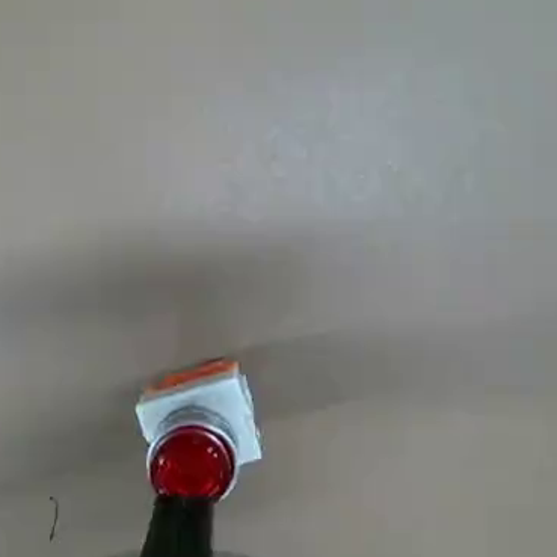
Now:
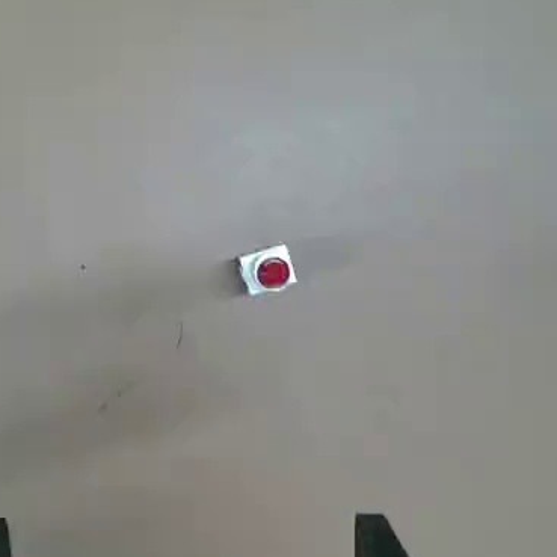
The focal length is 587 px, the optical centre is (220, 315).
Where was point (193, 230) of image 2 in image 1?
[70, 332]
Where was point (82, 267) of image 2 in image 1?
out of view
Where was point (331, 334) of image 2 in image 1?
[351, 534]
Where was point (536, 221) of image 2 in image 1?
out of view
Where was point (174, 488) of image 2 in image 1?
out of view
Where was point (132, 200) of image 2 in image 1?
out of view
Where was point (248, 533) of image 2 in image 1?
out of view
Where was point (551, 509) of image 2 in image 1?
out of view
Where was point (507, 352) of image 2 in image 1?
out of view
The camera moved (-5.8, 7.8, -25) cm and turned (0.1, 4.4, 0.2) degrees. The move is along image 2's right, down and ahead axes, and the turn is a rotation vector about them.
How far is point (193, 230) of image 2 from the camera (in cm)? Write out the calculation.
Match in image 1: (70, 332)
Lens distortion: small
Without the rotation = (70, 332) rotated by (-0.1, -4.4, -0.2) degrees = (21, 334)
Disparity in x = 21 − 193 = -172 px
Pixels from centre = 21 − 220 = -199 px
Depth = (focal length × move right − pixels from centre × move ahead) ÷ disparity = (587 × (-5.8) − (-199) × (-25)) ÷ (-172) = (-3404.6 − 4975) ÷ (-172) = -8379.6 ÷ (-172) = 48.7 cm
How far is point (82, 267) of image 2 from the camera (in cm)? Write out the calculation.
Match in image 1: out of view, so can't triangulate
Depth ≈ 48.8 cm
